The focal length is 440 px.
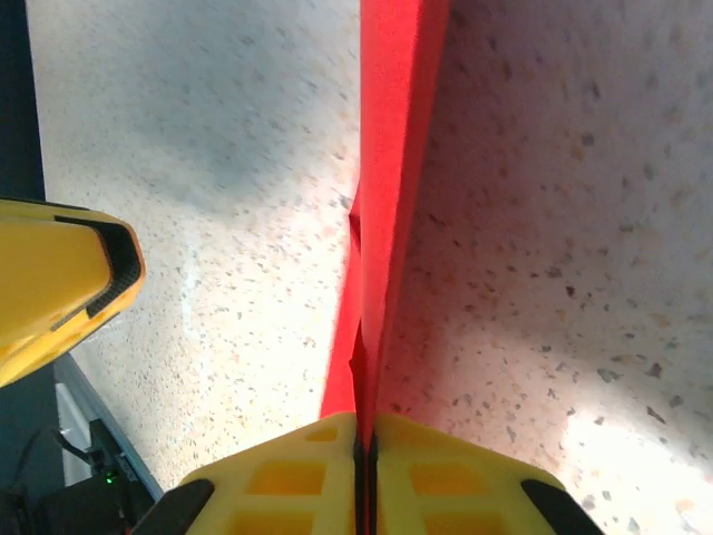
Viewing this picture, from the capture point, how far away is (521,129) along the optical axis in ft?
0.357

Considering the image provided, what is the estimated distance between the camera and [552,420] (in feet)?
0.369

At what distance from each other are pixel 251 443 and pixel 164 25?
0.235 m

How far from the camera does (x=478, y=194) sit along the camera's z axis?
119mm

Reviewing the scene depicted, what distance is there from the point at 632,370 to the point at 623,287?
19 millimetres

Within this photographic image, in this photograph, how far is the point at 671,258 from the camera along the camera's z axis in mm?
90

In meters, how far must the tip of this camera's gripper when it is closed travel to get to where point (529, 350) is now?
0.051

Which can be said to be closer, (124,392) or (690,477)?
(690,477)

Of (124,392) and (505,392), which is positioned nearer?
(505,392)

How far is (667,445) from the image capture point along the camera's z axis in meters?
0.095

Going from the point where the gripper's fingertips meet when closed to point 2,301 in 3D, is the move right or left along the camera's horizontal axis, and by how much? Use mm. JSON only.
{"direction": "left", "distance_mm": 74}

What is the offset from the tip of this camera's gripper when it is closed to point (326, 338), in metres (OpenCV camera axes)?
(-0.014, -0.008, 0.081)

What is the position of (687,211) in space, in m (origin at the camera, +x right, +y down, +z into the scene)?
(0.067, -0.012, 0.087)

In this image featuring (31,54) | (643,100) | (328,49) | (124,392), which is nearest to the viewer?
(643,100)

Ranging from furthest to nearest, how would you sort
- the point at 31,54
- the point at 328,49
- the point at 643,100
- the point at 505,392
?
1. the point at 31,54
2. the point at 328,49
3. the point at 505,392
4. the point at 643,100

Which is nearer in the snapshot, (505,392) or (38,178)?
(505,392)

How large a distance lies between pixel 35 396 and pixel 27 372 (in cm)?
61.1

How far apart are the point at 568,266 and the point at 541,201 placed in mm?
17

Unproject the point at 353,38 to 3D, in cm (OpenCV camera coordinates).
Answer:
(-0.1, -7.8, 14.4)

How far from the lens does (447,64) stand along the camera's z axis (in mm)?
121

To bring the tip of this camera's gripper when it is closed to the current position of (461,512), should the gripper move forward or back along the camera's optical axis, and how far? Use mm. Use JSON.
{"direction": "back", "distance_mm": 36}

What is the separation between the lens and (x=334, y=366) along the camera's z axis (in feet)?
0.566

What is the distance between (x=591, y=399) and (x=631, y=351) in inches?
0.62

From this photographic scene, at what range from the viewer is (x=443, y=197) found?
12.7 centimetres

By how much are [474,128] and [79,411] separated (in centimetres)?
59.6

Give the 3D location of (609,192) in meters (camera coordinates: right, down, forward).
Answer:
(0.056, -0.018, 0.097)

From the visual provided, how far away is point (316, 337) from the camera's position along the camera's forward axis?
0.178 metres
